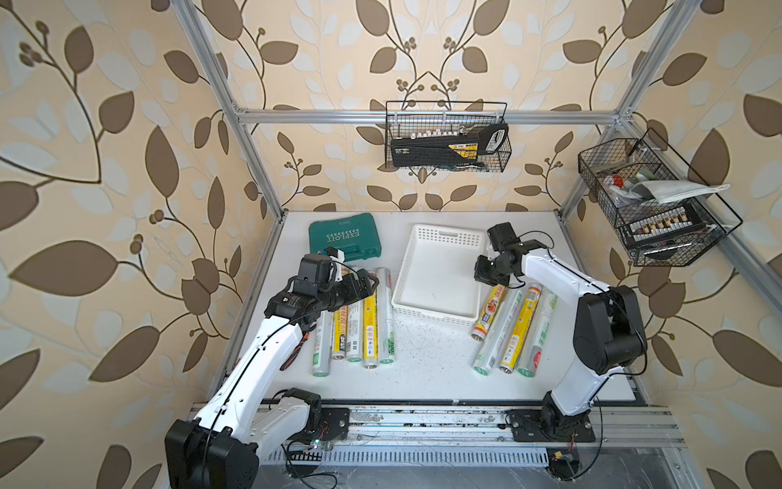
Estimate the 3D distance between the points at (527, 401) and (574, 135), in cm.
84.5
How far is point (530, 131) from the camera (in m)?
0.987
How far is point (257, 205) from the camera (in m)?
1.139
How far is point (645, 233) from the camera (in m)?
0.701
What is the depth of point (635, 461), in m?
0.705
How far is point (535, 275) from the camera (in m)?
0.638
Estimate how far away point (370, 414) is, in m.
0.776
